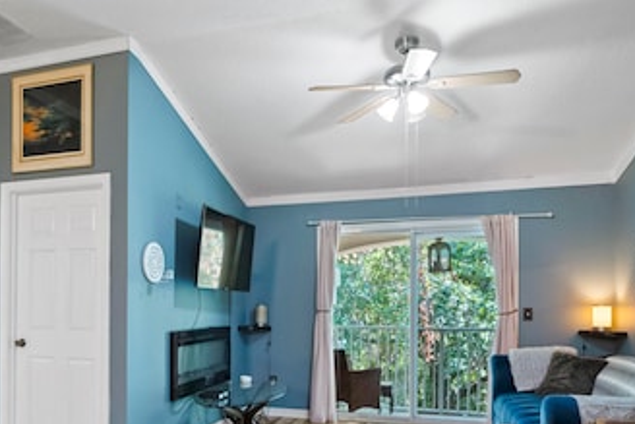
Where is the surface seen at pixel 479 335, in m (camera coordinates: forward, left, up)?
(5.75, -1.67, -1.35)

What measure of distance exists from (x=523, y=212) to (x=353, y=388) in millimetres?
2548

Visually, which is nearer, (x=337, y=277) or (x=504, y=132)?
(x=504, y=132)

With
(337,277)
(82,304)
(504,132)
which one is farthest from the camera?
(337,277)

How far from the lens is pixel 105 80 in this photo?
370 centimetres

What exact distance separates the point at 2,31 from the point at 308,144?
269cm

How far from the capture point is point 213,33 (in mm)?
3777

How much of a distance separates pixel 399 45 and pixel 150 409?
3050 millimetres

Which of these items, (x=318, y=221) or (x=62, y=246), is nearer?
(x=62, y=246)

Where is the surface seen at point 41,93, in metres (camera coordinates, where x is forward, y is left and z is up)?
(3.79, 2.06, 0.87)

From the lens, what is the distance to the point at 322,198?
613 centimetres

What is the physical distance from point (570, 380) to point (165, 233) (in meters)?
3.52

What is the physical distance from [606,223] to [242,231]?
358cm

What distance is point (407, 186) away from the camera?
595cm

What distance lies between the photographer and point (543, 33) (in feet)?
12.8

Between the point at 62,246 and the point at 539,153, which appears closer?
the point at 62,246

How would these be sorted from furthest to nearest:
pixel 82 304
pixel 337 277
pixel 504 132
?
pixel 337 277
pixel 504 132
pixel 82 304

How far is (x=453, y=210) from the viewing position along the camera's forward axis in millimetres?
5910

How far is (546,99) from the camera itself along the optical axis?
4618 millimetres

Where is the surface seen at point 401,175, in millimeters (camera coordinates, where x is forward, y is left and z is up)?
(5727, -821, 338)

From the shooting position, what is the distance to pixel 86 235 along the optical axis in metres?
3.61

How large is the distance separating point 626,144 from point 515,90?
1492 mm

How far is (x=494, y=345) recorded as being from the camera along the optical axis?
550cm
